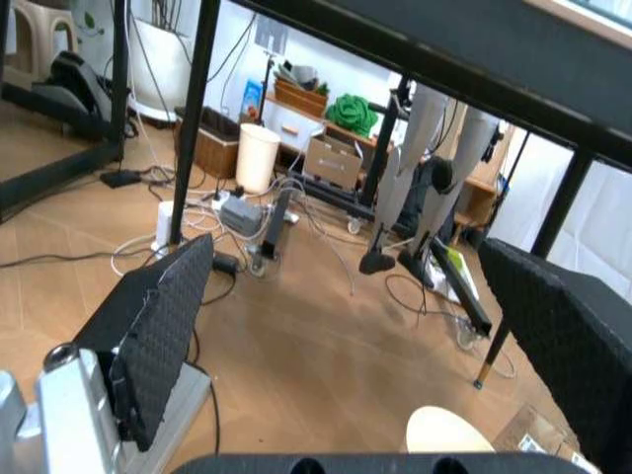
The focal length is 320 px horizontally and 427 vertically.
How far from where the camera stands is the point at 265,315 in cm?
117.9

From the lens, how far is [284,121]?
229.8cm

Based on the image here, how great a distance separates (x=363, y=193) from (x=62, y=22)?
75.39 inches

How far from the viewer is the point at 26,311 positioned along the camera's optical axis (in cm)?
86.0

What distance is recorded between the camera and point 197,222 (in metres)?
1.482

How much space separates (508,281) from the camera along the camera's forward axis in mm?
102

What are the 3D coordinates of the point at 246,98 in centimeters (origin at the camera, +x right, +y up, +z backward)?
(-51.6, 81.1, -242.1)

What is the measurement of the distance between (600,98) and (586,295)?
23.3 centimetres

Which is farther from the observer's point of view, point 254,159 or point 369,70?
point 369,70

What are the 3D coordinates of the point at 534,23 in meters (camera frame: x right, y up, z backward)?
(0.152, 0.113, -0.219)

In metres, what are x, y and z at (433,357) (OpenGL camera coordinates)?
(0.491, -0.364, -1.327)

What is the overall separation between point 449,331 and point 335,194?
89.7cm

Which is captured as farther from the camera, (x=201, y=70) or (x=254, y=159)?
(x=254, y=159)

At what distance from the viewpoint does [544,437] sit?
825mm

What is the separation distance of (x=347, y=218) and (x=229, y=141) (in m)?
0.846

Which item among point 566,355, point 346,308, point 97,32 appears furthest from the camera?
point 97,32

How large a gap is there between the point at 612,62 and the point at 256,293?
3.759ft

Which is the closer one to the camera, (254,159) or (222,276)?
(222,276)

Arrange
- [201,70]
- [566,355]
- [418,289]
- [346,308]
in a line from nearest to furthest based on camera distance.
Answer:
[566,355]
[201,70]
[346,308]
[418,289]

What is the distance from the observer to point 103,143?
5.226 ft

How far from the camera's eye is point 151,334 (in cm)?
8.4

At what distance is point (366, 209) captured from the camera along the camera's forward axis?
1952 mm

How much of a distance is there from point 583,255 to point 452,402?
1.049 metres
